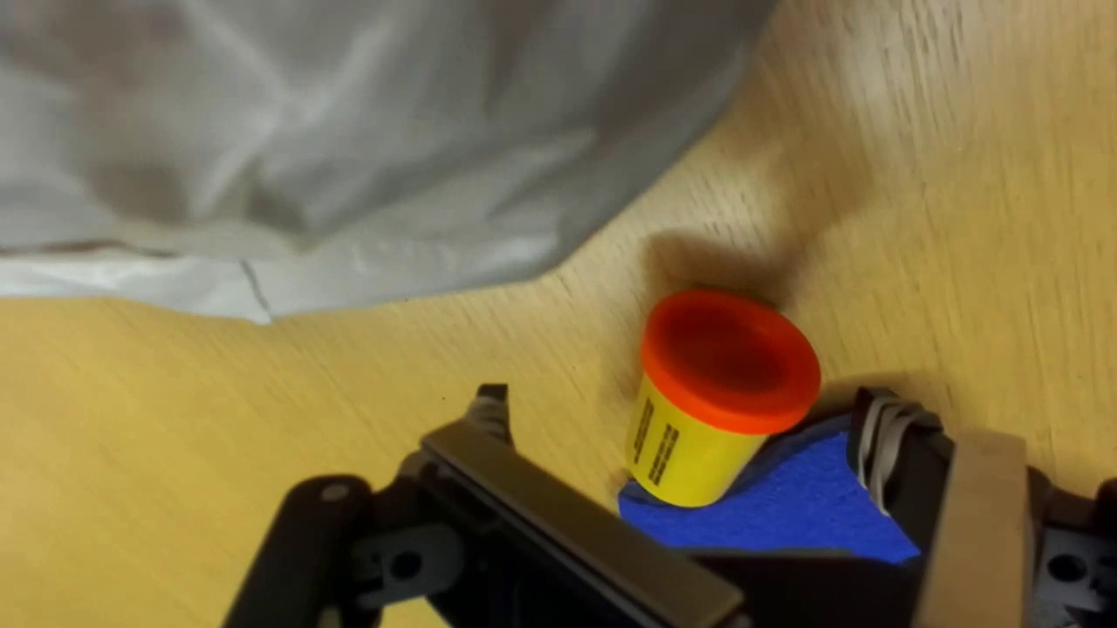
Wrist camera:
Before I do anything, I need to know how wide the can is.
The can: about 0.046 m.
Whats the length of the can
About 0.065 m.
